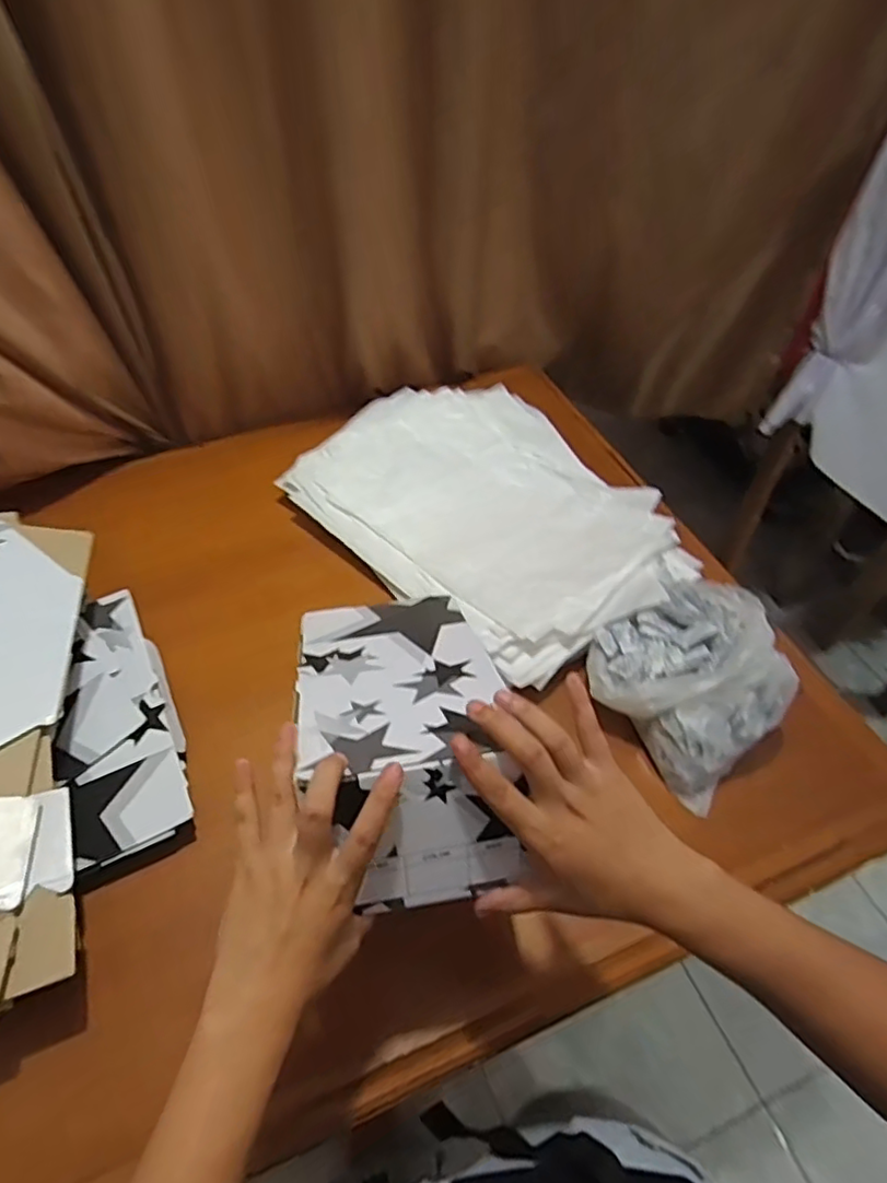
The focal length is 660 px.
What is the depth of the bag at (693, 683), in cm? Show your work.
Edge pixels: (607, 624), (729, 772)
Actual size ≈ 18.6 cm
Size in the image = √((729 - 607)² + (772 - 624)²) = 192 px
Depth = focal length × actual size / size in the image = 660 × 18.6 / 192 = 63.9 cm
